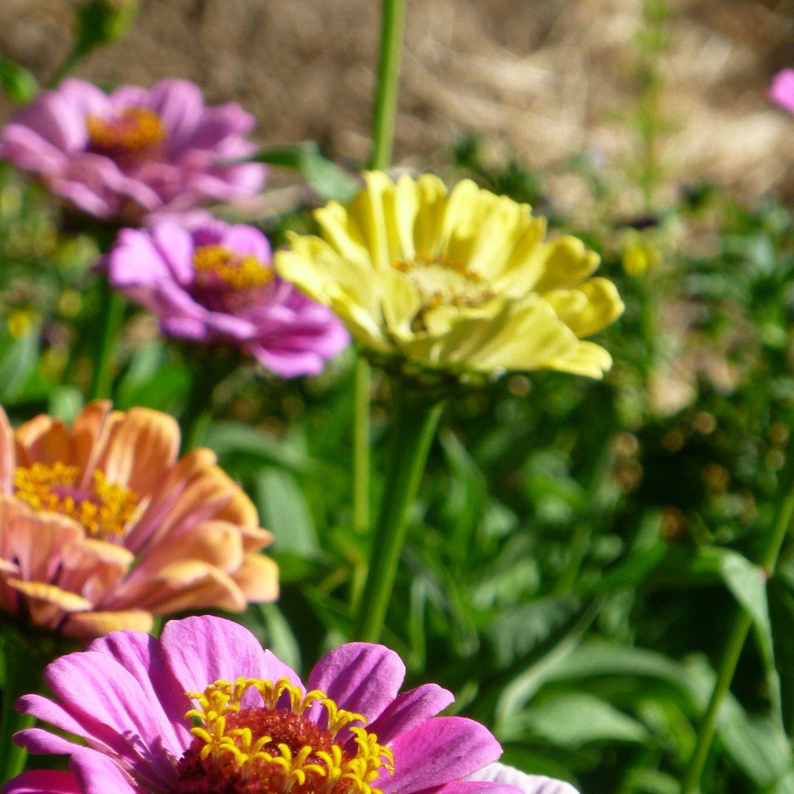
| nearest pick (the magenta zinnia flower at column 267, row 771, the green flower stem at column 397, row 499) | magenta zinnia flower |
| the yellow zinnia flower at column 453, row 281 depth (inches) | 15 |
